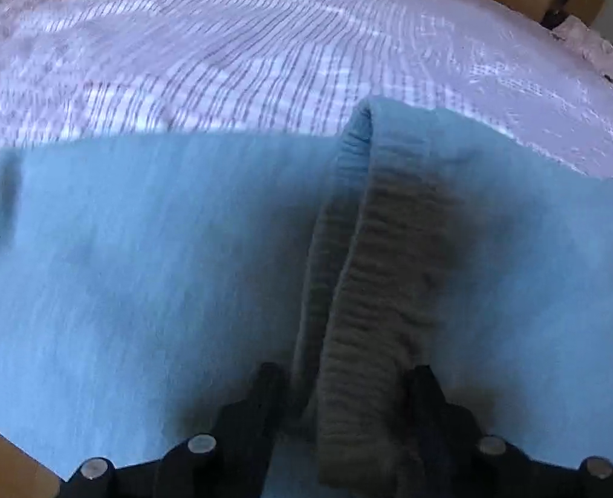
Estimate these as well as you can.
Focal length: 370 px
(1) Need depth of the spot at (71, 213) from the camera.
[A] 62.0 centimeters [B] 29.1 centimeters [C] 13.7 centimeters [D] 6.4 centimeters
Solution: [C]
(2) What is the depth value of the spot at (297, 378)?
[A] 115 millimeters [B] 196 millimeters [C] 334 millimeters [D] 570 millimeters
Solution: [A]
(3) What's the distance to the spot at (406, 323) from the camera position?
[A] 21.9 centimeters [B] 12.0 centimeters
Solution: [B]
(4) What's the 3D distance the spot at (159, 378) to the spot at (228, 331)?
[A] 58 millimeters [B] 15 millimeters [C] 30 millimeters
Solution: [C]
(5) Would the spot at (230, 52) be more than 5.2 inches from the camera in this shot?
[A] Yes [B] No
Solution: [A]
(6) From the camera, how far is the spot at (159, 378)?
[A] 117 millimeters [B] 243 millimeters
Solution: [A]
